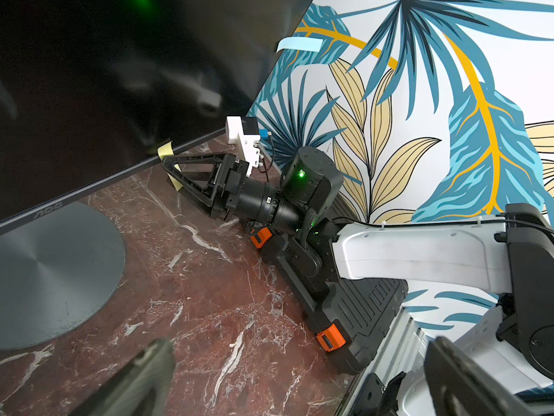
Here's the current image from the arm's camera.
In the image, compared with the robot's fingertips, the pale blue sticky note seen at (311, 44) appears higher.
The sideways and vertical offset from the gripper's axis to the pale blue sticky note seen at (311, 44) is 0.019 m right and 0.100 m up.
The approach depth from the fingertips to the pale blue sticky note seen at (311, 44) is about 0.385 m.
